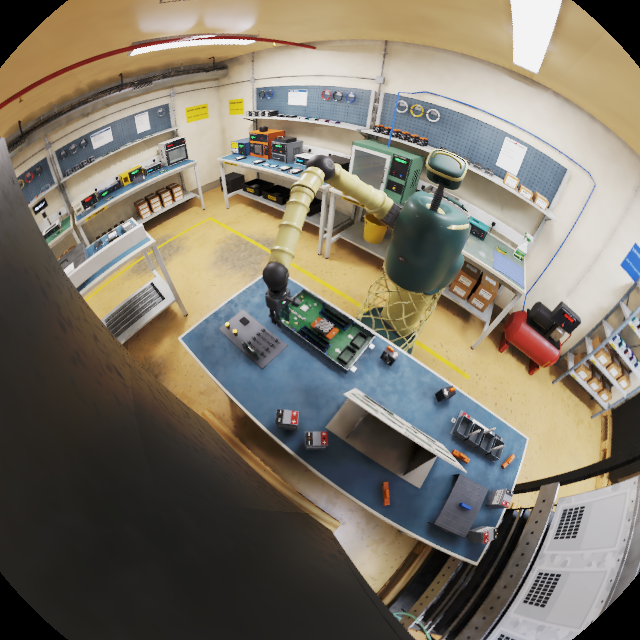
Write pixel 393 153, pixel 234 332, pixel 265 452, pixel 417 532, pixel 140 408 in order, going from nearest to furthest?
1. pixel 140 408
2. pixel 417 532
3. pixel 234 332
4. pixel 265 452
5. pixel 393 153

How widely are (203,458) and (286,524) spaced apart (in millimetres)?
311

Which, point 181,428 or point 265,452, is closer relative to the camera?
point 181,428

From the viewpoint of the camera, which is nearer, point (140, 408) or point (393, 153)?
point (140, 408)

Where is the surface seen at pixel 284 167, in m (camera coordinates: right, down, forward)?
(-0.387, -1.662, 2.304)

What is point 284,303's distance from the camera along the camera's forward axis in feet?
2.84

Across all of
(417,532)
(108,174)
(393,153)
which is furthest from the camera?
(108,174)

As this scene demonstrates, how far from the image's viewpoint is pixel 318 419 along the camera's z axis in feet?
2.72

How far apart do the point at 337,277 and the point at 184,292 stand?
5.326 ft

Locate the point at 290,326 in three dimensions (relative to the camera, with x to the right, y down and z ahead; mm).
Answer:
(-128, 28, 1059)

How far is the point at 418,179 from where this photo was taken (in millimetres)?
1958

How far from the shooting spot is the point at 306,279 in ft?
8.17

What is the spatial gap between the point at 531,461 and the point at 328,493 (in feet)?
6.16

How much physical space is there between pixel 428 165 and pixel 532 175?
5.193ft

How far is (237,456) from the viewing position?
3.761ft

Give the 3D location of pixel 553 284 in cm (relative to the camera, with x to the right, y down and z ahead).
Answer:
(235.3, -35.8, 166.0)

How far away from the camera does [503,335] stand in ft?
7.11

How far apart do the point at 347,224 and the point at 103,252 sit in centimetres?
256.4

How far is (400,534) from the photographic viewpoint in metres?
1.14

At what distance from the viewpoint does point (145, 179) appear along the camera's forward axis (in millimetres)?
2345

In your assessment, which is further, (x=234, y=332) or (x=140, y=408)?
(x=234, y=332)

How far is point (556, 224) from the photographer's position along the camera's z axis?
4.434 ft

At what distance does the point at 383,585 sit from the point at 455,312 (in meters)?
2.58
